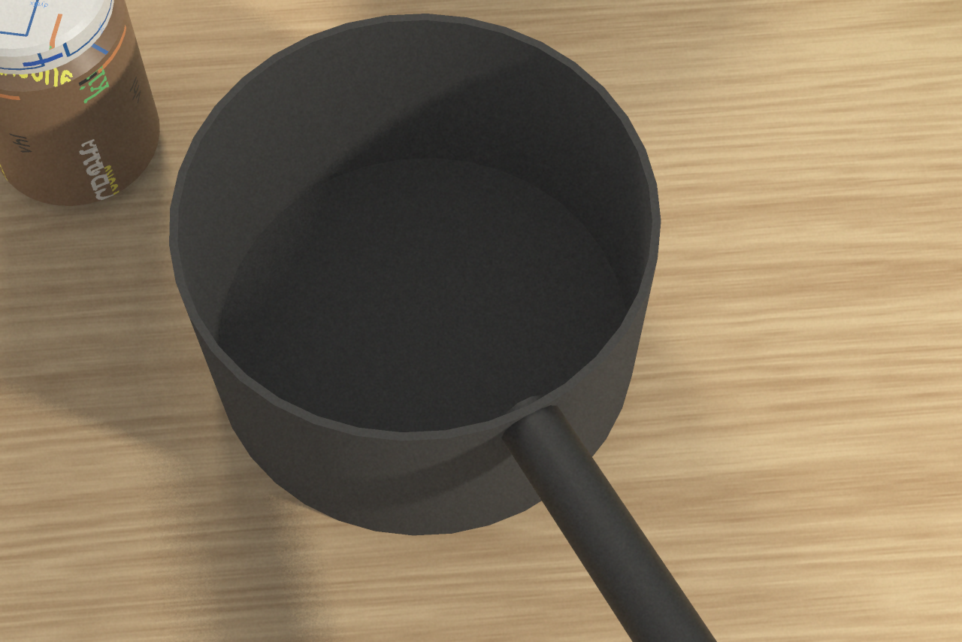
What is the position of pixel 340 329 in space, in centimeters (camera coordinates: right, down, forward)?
(-5.5, 0.3, 72.8)

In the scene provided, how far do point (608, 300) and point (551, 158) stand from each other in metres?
0.060

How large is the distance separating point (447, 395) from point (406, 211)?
83 mm

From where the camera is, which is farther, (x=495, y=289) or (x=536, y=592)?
(x=495, y=289)

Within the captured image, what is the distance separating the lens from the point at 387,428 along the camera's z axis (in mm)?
709

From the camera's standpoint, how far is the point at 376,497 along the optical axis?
2.167 ft

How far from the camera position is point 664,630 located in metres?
0.562

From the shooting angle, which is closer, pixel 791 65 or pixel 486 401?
pixel 486 401

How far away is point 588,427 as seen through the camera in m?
0.667

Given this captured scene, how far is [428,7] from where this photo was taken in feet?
2.632

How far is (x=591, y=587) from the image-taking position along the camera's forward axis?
2.246 ft

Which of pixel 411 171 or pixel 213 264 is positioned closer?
pixel 213 264

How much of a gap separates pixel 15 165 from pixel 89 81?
0.212 feet

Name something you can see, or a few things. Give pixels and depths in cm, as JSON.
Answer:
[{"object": "pot", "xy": [431, 286], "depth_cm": 73.7}]

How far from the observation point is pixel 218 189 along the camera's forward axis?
2.271 feet

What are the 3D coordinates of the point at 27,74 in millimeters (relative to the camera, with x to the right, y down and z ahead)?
(-164, -89, 677)

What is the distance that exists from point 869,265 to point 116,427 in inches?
11.89

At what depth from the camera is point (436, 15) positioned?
684mm
